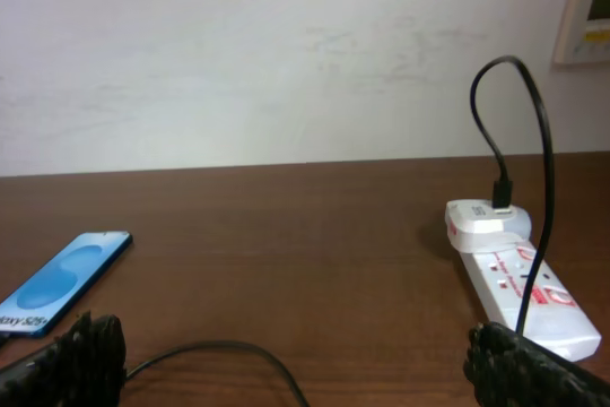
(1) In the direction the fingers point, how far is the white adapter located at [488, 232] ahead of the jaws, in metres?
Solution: 0.223 metres
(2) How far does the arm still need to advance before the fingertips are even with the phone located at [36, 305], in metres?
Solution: 0.206 metres
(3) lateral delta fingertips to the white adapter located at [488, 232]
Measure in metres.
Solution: Right by 0.169 metres
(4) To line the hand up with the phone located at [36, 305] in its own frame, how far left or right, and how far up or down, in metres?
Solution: Left by 0.260 metres, then down by 0.167 metres
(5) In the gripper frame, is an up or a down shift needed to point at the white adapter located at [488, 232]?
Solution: Down
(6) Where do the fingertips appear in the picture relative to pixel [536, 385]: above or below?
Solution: Above
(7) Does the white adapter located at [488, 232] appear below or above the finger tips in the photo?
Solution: Above
